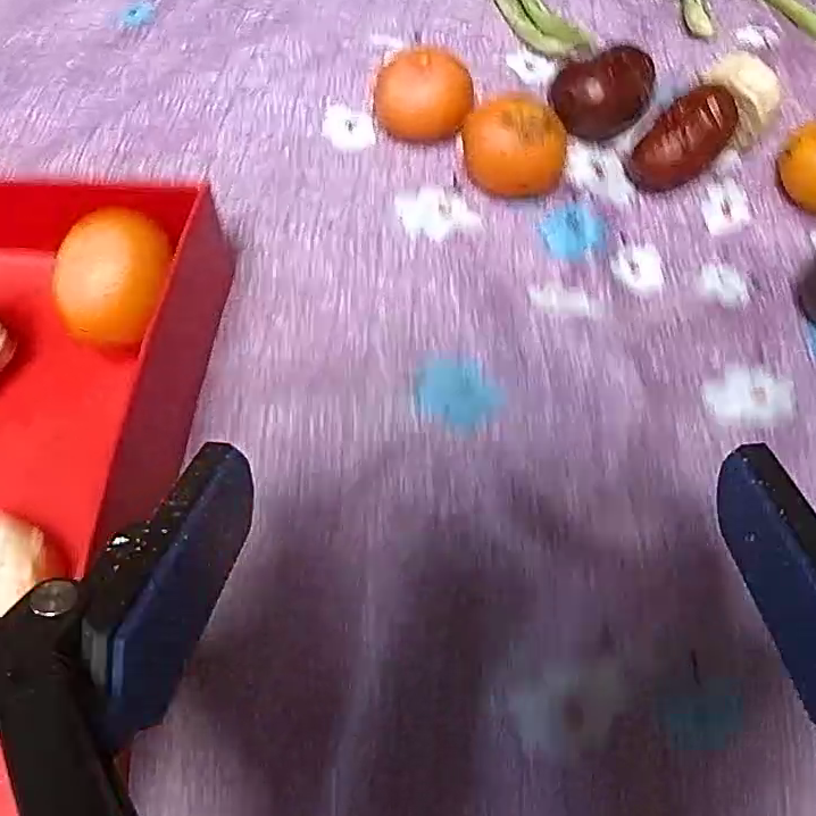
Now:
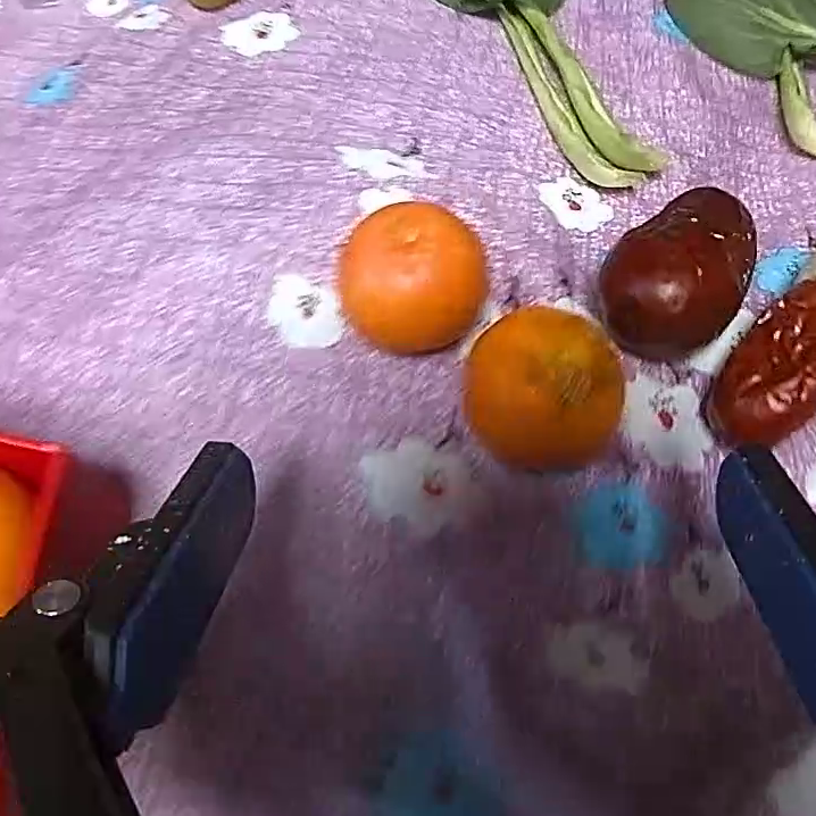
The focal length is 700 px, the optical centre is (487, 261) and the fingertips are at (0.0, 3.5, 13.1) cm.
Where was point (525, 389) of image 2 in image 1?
[500, 132]
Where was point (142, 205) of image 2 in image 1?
[226, 73]
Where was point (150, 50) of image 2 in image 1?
out of view
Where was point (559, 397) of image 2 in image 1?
[523, 134]
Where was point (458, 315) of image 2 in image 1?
[455, 112]
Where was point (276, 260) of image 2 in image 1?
[327, 97]
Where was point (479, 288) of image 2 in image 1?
[468, 99]
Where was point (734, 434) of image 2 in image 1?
[647, 181]
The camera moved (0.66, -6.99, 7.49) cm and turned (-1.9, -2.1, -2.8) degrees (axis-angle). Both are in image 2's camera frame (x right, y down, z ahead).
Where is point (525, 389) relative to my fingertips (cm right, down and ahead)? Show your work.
Match in image 1: (500, 132)
Lens distortion: small
With the camera's turn undone = (500, 132) rotated by (1.9, 2.1, 2.8) degrees = (533, 109)
Parallax in y = 109 - 389 = -280 px
Pixels from centre = 109 - 261 = -152 px
Depth = (focal length * move down - pixels from centre * move ahead) / parallax = (700 * (-6.99) - (-152) * 7.49) / (-280) = (-4893 - (-1138.48)) / (-280) = -3754.52 / (-280) = 13.4 cm
Right of the camera = (x - centre x) * depth / focal length = (525 - 487) * 13.4 / 700 = 0.7 cm
Down from the camera = (y - centre y) * depth / focal length = (389 - 261) * 13.4 / 700 = 2.5 cm
Offset = (right, down, depth) - fingertips = (0.7, 2.5, 13.4) - (0.0, 3.5, 13.1) = (0.7, -1.0, 0.3) cm
Between the fingers? maybe
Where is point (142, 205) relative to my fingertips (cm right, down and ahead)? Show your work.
Match in image 1: (226, 73)
Lens distortion: too large to triangulate
Depth: about 18.0 cm
Right of the camera: about -9.7 cm
Down from the camera: about -1.6 cm
Offset = (right, down, depth) - fingertips = (-9.7, -1.6, 18.0) - (0.0, 3.5, 13.1) = (-9.7, -5.1, 4.9) cm
Between the fingers? no
